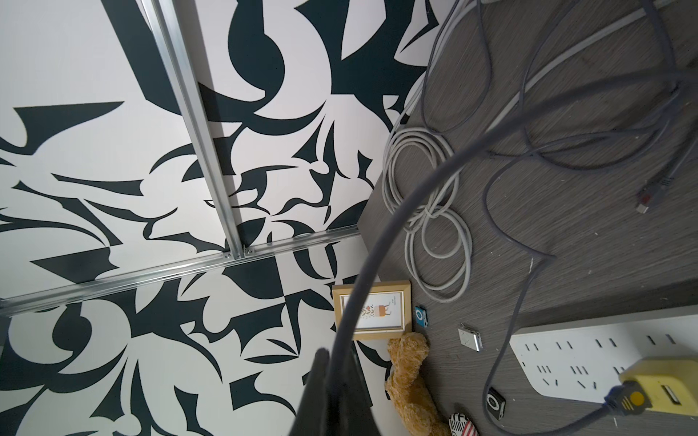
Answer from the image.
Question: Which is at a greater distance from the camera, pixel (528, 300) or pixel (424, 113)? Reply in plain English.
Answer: Pixel (424, 113), I'd say.

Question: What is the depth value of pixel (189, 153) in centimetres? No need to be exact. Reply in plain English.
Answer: The depth is 44 cm.

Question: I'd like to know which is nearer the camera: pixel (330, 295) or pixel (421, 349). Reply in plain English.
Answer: Closer: pixel (421, 349)

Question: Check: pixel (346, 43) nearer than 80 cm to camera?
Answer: Yes

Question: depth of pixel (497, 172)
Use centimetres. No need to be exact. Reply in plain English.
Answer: 35 cm, roughly.

